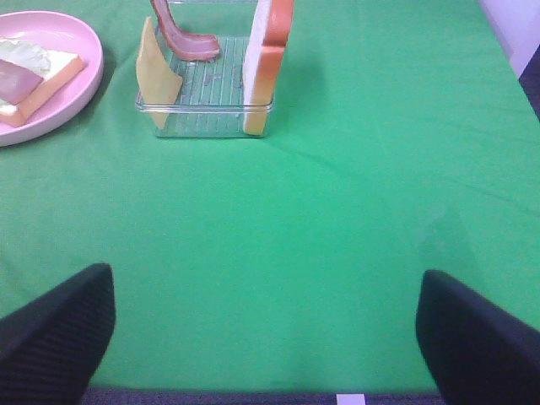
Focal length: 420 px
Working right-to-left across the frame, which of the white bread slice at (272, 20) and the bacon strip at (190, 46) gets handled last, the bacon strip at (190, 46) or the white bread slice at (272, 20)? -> The bacon strip
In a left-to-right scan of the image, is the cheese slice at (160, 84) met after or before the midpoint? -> Before
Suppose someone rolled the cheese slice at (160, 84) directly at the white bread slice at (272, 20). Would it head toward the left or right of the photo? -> Right
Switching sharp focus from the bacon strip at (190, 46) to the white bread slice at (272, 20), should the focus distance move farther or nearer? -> Nearer
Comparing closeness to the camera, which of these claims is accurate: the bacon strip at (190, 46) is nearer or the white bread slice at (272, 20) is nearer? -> The white bread slice is nearer
